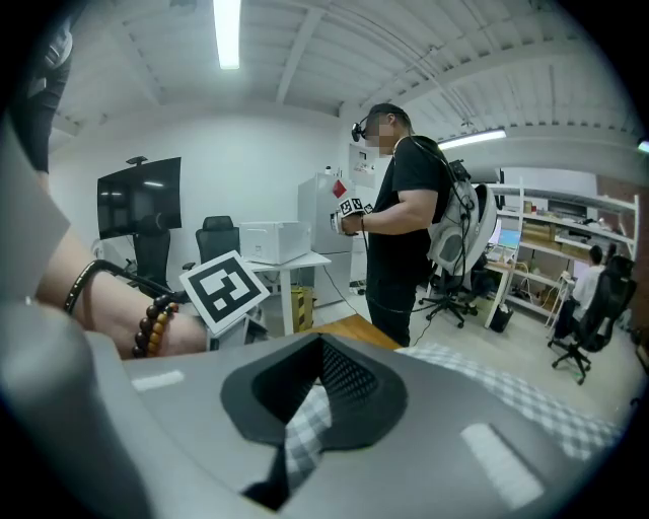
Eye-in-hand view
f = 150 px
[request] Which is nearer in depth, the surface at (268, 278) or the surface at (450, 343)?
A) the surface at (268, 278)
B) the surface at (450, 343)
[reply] B)
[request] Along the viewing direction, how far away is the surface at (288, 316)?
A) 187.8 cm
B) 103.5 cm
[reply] B)
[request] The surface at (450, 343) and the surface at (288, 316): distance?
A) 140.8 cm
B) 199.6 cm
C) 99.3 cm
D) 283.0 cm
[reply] A)
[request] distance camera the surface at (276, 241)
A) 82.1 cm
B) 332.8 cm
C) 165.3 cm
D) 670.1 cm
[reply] A)
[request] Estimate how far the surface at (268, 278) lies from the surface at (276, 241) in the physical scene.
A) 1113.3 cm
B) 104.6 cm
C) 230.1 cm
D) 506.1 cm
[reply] B)
